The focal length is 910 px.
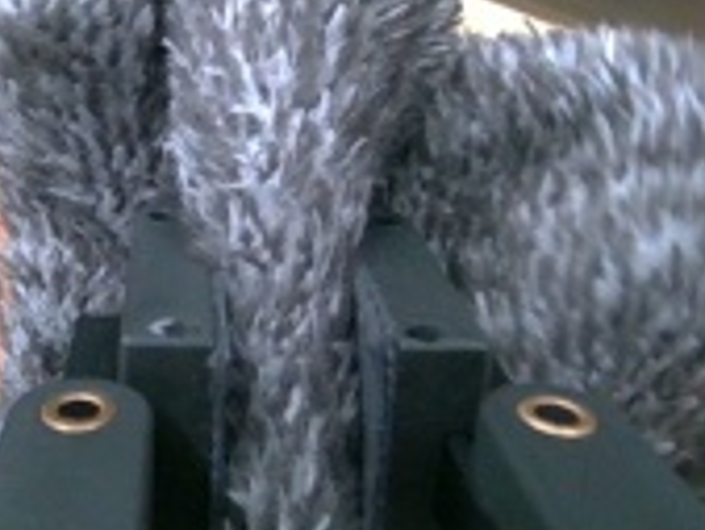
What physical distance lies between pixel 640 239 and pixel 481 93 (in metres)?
0.022

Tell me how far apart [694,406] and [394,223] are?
3.3 cm

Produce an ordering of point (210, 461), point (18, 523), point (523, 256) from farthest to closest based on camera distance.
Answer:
1. point (523, 256)
2. point (210, 461)
3. point (18, 523)

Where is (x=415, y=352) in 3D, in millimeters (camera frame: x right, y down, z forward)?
(4, 7, 73)

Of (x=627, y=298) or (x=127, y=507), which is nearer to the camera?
(x=127, y=507)

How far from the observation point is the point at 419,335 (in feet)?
0.251

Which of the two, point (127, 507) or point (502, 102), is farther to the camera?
point (502, 102)

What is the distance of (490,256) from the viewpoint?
9.9cm

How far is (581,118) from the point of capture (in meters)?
0.099

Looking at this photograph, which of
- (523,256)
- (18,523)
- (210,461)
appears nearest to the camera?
(18,523)

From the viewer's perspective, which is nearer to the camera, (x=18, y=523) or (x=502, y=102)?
(x=18, y=523)

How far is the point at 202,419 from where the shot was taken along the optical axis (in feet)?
0.240

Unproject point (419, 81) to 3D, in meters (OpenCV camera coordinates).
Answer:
(0.006, -0.019, 0.095)

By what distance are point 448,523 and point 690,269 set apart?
3.4 cm

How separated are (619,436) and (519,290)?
0.027 metres

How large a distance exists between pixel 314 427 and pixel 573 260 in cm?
3.2

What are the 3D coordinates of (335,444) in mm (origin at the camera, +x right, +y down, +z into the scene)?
(-2, 15, 81)

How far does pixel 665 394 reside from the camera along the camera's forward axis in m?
0.095

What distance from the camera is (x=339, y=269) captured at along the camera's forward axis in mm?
83

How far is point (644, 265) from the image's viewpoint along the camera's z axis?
93 mm

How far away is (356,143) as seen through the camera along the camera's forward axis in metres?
0.084

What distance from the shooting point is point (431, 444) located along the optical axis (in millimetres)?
77
